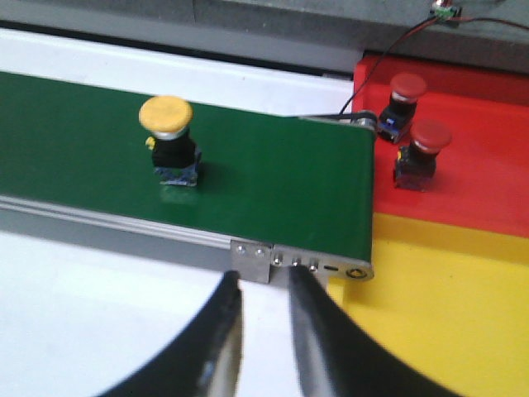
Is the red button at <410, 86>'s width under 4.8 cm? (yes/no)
Yes.
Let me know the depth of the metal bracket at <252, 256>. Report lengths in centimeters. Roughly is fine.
The camera is 33 cm from the metal bracket at <252, 256>.
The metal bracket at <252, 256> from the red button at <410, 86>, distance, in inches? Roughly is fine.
Best guess: 10 in.
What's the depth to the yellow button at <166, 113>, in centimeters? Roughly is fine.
Its depth is about 30 cm.
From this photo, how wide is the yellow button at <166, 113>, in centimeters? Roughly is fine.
I'd say 4 cm.
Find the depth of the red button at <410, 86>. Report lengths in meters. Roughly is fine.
Looks like 0.43 m.
